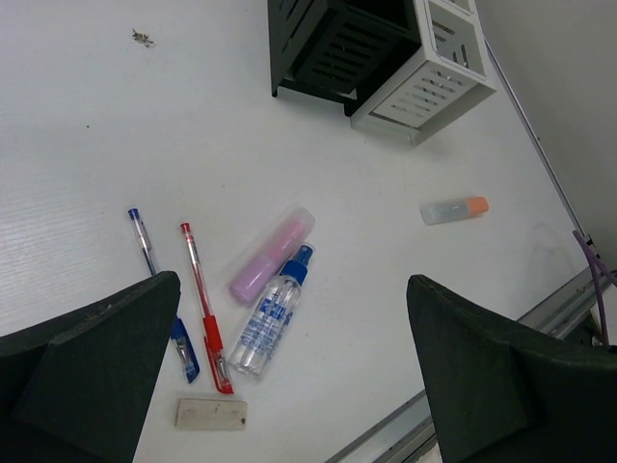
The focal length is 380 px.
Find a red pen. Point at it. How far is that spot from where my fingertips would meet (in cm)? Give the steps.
Where the fingertips would meet: pixel (290, 280), depth ≈ 14.9 cm
Red pen: pixel (213, 341), depth ≈ 30.7 cm
Forward = object depth - fingertip depth = 30.7 - 14.9 = 15.8 cm
Right of the fingertips ≈ -6.9 cm
Down from the fingertips ≈ 6.8 cm
Distance = √(forward² + right² + down²) = √(15.8² + (-6.9)² + 6.8²) = 18.5 cm
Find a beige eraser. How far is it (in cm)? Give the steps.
Position in the image: (196, 415)
Edge pixels: (176, 414), (246, 414)
Apparent span = 246 - 176 = 70 px
True span ≈ 5.3 cm
Depth = focal length · true span / apparent span = 380 · 5.3 / 70 = 28.8 cm
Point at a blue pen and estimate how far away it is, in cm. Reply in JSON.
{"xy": [178, 335], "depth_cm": 29.5}
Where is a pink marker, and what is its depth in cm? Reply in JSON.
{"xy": [290, 235], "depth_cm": 36.3}
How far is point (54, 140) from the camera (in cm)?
30.2
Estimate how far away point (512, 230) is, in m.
0.556
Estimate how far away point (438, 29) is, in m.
0.428
